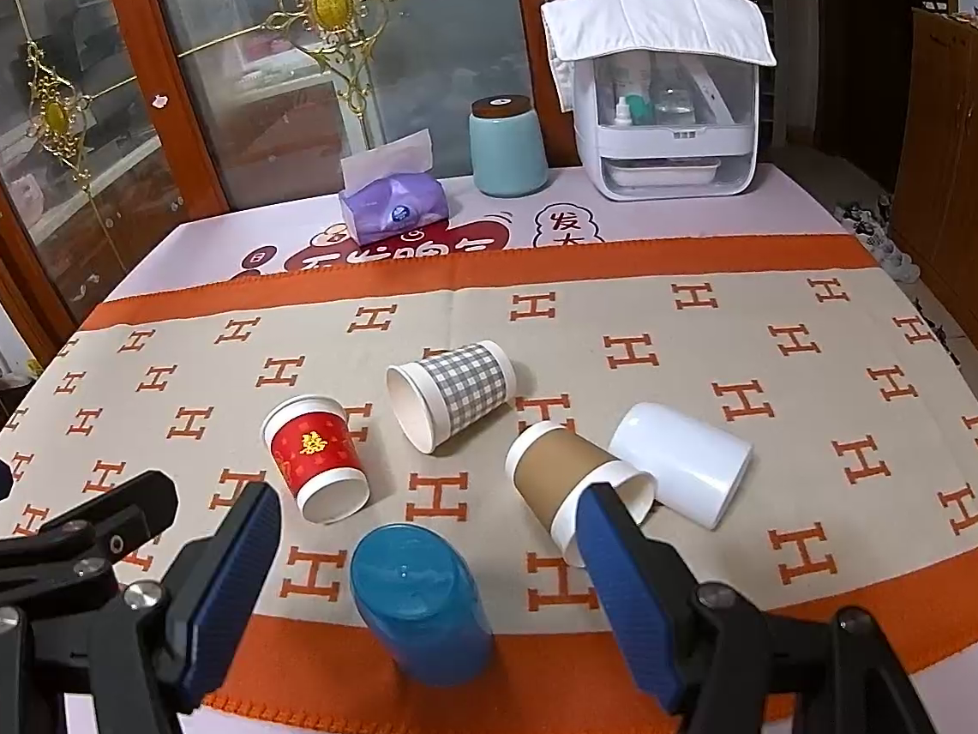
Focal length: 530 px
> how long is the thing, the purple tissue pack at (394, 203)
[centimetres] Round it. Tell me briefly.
The span of the purple tissue pack at (394, 203) along its longest direction is 14 centimeters.
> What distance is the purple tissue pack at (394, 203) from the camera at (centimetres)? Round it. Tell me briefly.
The z-distance from the camera to the purple tissue pack at (394, 203) is 69 centimeters.
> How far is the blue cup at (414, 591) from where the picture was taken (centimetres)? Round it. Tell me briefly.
Looking through the camera, the blue cup at (414, 591) is about 22 centimeters away.
